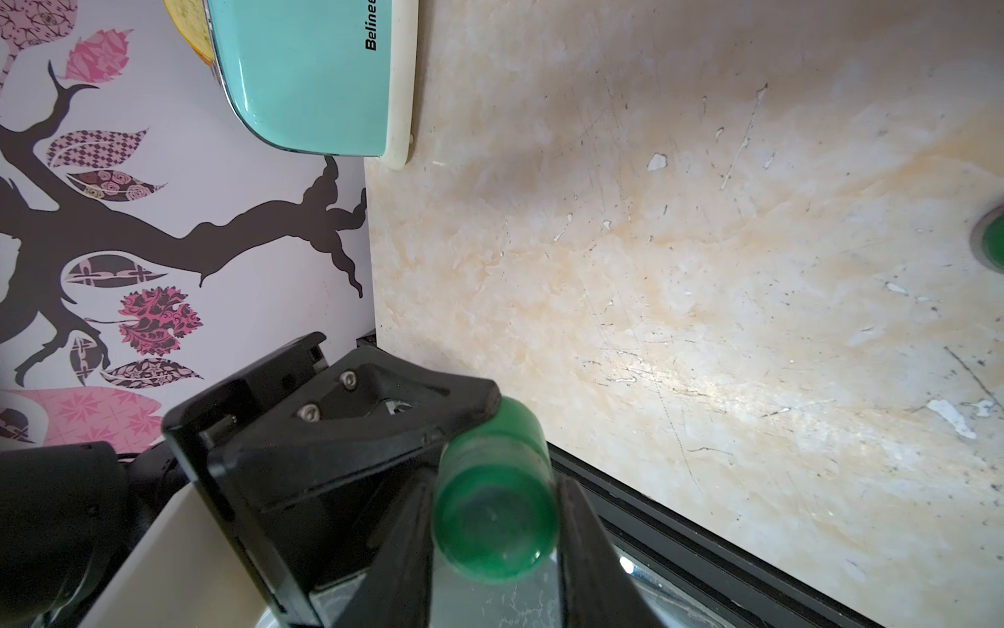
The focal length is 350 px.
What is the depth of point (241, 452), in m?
0.104
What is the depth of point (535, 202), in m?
0.340
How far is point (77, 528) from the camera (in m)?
0.133
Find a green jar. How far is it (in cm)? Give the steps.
Position in the image: (497, 502)
Edge pixels: (434, 500), (554, 482)
Size in pixels = sqrt((554 - 434)**2 + (500 - 482)**2) = 121 px
Actual size ~ 3.0 cm
Distance = focal length * actual size / size in pixels = 350 * 3.0 / 121 = 8.7 cm
